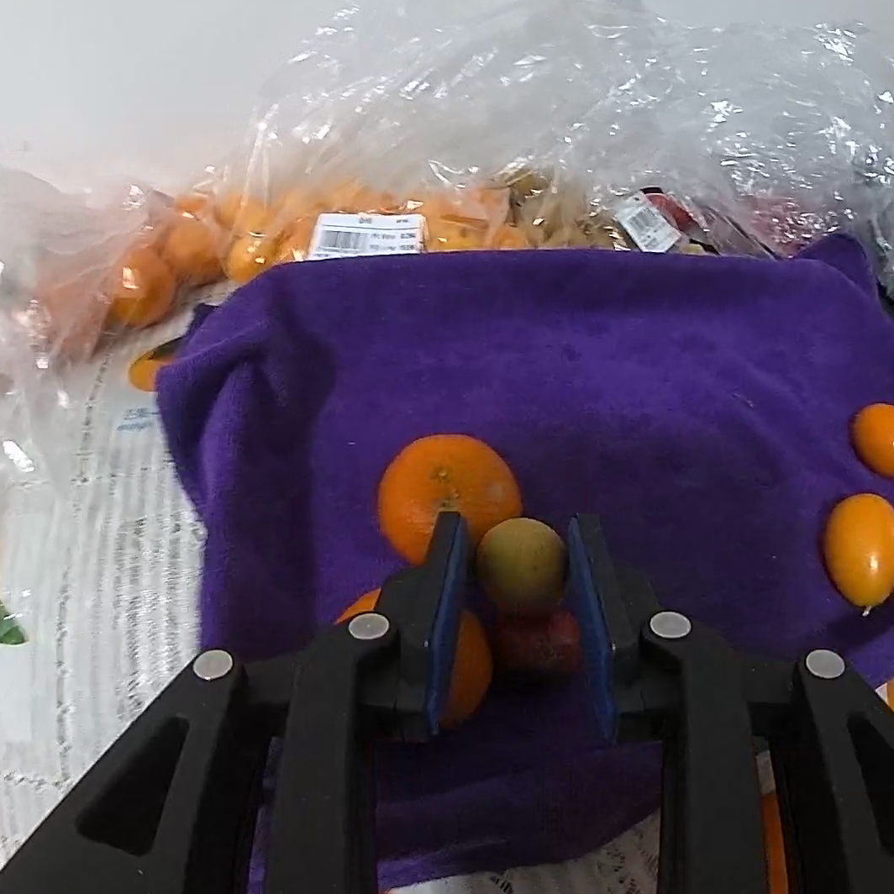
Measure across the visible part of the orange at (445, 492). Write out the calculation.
Physical span ~ 4.0 cm
Edge pixels: (384, 534), (499, 456)
Apparent span = sqrt((499 - 384)**2 + (534 - 456)**2) = 139 px
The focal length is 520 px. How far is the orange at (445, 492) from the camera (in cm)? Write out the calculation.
Depth = focal length * physical span / apparent span = 520 * 4.0 / 139 = 15.0 cm
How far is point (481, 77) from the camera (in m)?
0.269
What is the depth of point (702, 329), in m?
0.257
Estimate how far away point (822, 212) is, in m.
0.296
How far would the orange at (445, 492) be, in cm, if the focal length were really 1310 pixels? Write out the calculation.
Depth = focal length * physical span / apparent span = 1310 * 4.0 / 139 = 37.7 cm
